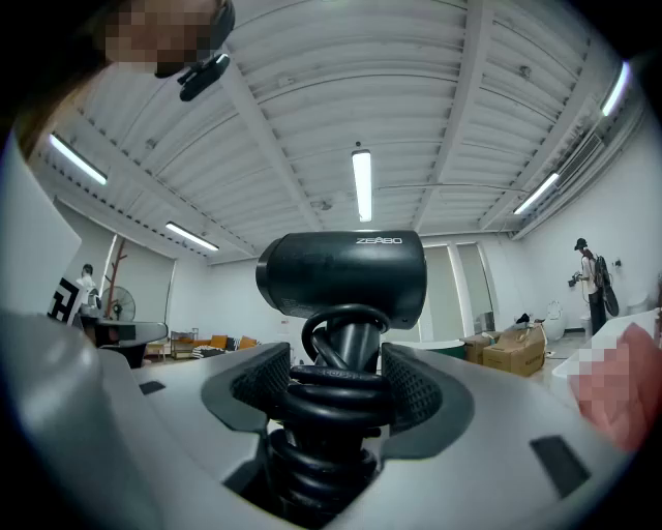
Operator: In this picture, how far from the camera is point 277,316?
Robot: Approximately 386.4 centimeters
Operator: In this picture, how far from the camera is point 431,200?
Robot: Approximately 244.9 centimeters
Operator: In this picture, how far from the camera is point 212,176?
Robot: Approximately 195.1 centimeters
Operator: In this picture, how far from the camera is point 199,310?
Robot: Approximately 431.8 centimeters
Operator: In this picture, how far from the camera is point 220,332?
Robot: Approximately 401.2 centimeters
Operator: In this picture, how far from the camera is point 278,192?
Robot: Approximately 250.6 centimeters
